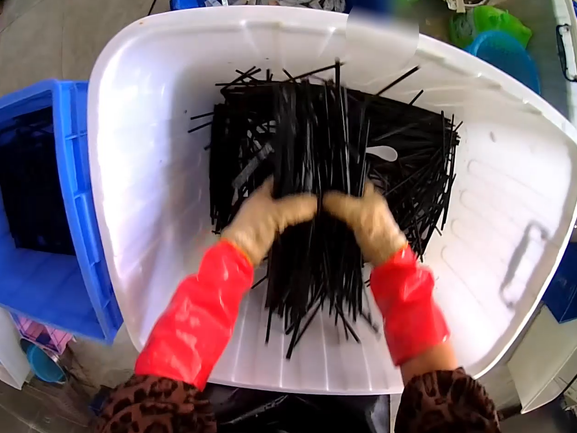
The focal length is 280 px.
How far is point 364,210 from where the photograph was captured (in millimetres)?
385

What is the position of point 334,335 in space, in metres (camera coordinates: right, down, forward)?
(0.096, 0.235, 0.529)

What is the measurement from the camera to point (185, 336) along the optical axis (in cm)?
29.2

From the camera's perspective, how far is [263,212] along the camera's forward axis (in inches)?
14.95

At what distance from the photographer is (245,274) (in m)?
0.380

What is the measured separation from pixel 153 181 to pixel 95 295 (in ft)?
0.636

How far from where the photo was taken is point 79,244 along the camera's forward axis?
289 mm

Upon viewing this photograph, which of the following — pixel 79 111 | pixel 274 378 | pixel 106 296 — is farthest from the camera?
pixel 274 378

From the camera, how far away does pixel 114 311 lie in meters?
0.373

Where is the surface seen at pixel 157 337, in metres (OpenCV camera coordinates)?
(-0.154, 0.140, 0.285)

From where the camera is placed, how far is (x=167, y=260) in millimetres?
474

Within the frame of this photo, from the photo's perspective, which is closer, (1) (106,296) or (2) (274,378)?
(1) (106,296)

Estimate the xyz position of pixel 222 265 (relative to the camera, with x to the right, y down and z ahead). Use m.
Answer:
(-0.086, 0.063, 0.359)

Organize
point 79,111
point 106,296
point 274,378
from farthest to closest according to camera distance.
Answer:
point 274,378
point 106,296
point 79,111

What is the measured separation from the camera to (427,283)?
34.6 centimetres

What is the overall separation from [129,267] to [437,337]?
426 millimetres

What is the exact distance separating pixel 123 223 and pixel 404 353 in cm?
40.9

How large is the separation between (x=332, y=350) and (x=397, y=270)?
0.766 feet

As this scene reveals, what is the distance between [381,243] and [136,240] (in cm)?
34.8

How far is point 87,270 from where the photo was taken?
30.4cm

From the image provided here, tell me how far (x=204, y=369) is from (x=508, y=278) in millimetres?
567
